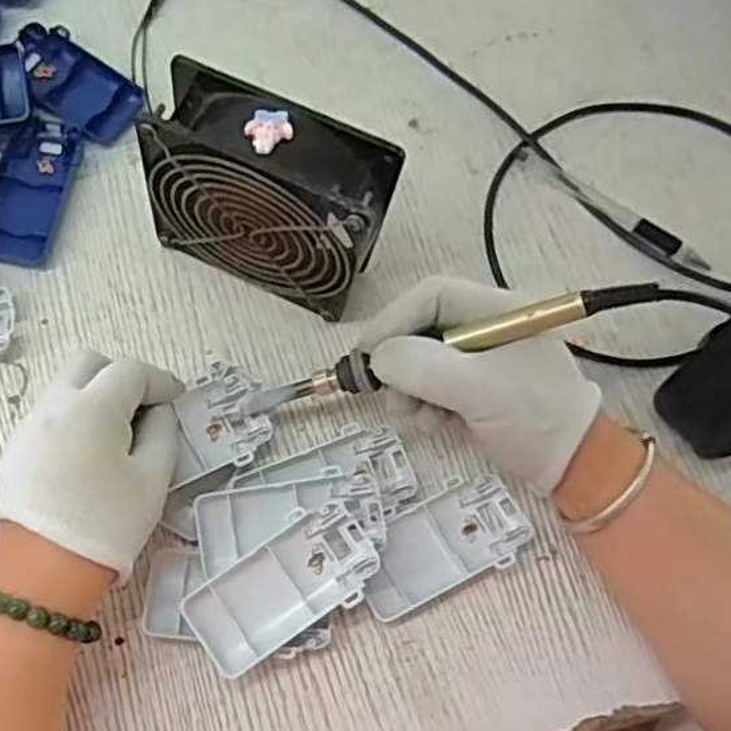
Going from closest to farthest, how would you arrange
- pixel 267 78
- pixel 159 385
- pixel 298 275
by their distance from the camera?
pixel 159 385 → pixel 298 275 → pixel 267 78

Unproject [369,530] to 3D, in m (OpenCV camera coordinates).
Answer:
(-0.002, 0.086, 0.402)

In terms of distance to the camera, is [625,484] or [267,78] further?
[267,78]

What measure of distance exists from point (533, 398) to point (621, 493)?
69 mm

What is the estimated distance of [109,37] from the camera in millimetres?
495

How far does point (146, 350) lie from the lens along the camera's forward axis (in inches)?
17.09

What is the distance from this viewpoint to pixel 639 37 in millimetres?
554

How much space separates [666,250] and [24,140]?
15.26 inches

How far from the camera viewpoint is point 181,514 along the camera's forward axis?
0.401 metres

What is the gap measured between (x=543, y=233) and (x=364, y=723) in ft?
0.984

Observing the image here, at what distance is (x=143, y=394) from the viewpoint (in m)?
0.359

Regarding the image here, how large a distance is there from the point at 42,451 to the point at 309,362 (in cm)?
17.0

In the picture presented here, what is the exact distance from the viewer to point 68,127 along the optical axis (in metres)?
0.461

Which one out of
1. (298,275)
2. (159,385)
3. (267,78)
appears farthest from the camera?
(267,78)

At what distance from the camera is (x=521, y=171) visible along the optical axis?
505 millimetres

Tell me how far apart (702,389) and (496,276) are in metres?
0.126

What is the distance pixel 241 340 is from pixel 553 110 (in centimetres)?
24.7

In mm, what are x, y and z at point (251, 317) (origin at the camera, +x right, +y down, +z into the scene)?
(-70, -26, 452)

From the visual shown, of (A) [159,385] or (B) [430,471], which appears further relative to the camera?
(B) [430,471]

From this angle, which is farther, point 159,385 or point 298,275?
point 298,275

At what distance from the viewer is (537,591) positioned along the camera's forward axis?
42.6cm

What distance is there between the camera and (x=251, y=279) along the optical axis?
45.0 cm

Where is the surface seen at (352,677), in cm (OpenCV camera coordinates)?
(-1.0, 16.1, 39.5)
